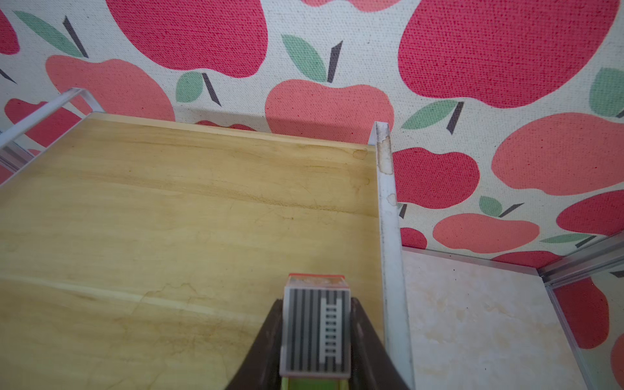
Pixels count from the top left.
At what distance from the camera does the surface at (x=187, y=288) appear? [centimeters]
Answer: 12.7 centimeters
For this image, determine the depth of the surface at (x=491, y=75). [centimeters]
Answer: 24.7 centimeters
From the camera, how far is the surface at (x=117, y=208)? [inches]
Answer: 6.2 inches
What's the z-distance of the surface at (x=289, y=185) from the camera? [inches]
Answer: 6.8 inches
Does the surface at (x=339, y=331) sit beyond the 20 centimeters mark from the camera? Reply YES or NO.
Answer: NO
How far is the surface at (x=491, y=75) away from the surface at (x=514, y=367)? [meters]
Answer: 0.458 meters
